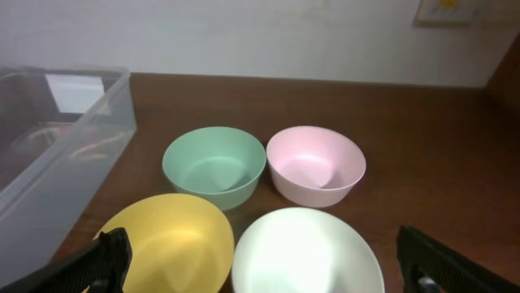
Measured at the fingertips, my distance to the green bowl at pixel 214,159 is 0.29m.
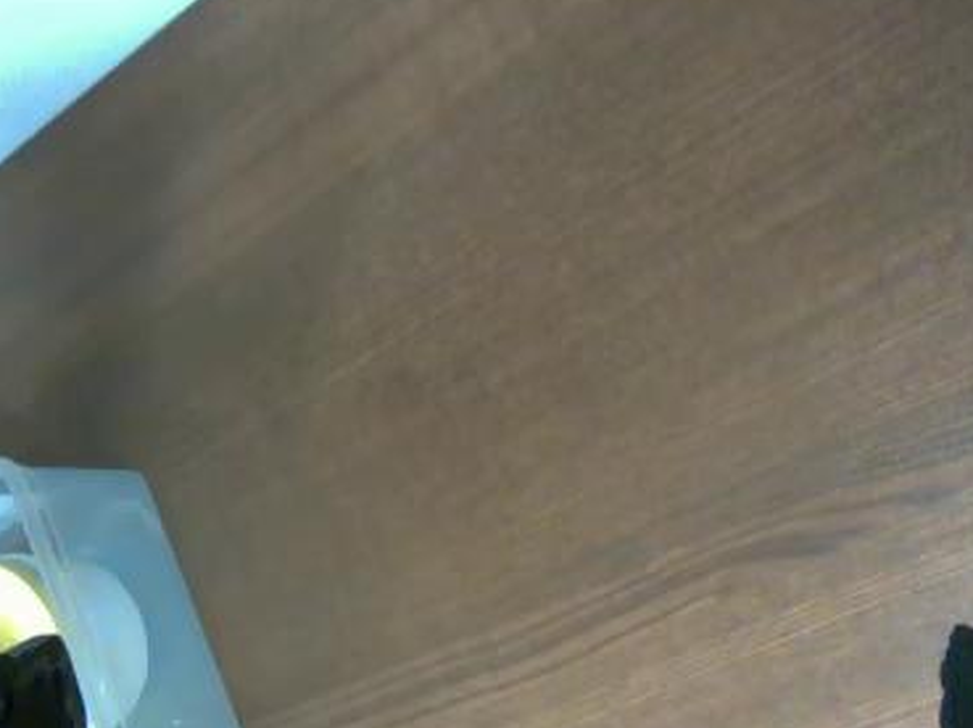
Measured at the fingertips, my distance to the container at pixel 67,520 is 0.38m.
